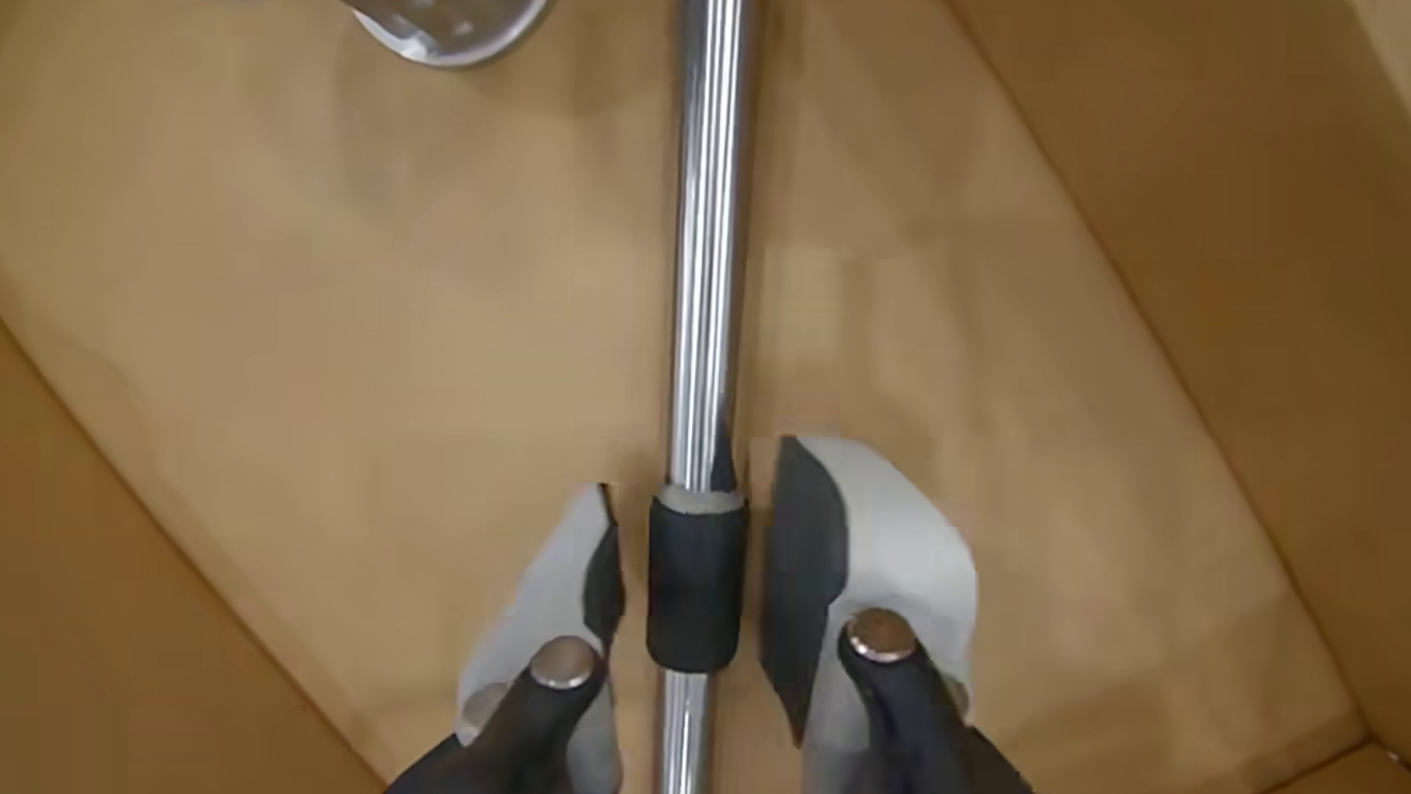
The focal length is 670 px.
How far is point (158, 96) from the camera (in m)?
0.136
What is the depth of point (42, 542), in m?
0.142
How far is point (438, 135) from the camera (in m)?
0.132
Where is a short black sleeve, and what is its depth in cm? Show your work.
Location: (692, 578)
Endpoints: (648, 577), (742, 583)
Span in the image = sqrt((742 - 648)^2 + (583 - 577)^2) = 94 px
Actual span: about 1.8 cm
Depth = focal length * actual span / span in the image = 670 * 1.8 / 94 = 12.8 cm
